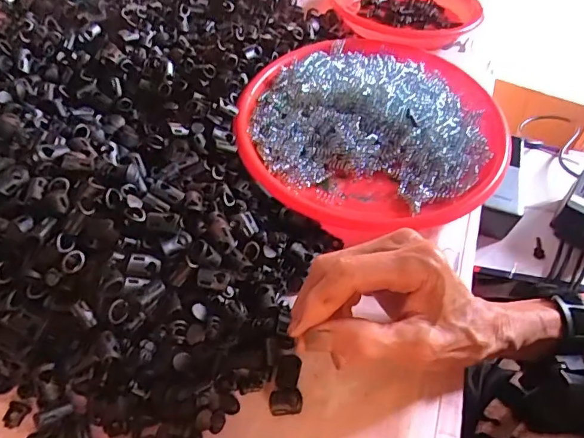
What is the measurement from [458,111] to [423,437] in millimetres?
276

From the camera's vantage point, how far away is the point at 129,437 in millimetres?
280

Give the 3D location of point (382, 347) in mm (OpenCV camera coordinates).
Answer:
(46, 66, 242)

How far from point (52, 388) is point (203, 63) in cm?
29.2

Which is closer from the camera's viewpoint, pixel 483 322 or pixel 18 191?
pixel 483 322

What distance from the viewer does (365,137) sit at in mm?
401

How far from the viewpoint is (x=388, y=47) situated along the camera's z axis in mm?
480

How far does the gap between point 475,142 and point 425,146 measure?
45mm

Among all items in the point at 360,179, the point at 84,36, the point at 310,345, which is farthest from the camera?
the point at 84,36

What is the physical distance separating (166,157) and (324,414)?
21.2 cm

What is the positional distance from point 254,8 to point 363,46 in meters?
0.14

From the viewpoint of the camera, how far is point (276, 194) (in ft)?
1.19

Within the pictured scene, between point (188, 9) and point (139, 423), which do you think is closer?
point (139, 423)

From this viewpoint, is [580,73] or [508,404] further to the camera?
[580,73]

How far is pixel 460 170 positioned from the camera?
387 mm

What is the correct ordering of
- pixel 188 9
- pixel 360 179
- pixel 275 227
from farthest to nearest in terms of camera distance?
pixel 188 9 > pixel 360 179 > pixel 275 227

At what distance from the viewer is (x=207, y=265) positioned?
0.30m

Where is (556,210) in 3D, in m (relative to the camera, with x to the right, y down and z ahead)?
(0.331, -0.010, 0.578)

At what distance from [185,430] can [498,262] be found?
0.40m

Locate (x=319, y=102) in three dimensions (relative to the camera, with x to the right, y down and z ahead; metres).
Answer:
(0.024, -0.099, 0.406)

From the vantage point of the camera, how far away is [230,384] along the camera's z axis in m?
0.29

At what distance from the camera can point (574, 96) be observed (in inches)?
41.06

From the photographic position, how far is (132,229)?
0.30 metres
